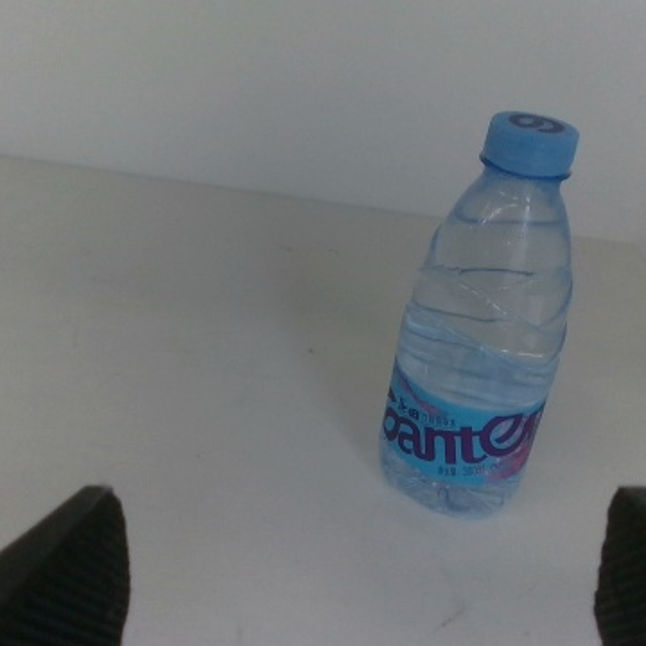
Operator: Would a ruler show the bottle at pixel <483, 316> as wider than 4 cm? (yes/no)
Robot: Yes.
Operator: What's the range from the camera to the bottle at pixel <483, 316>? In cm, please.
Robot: About 30 cm.
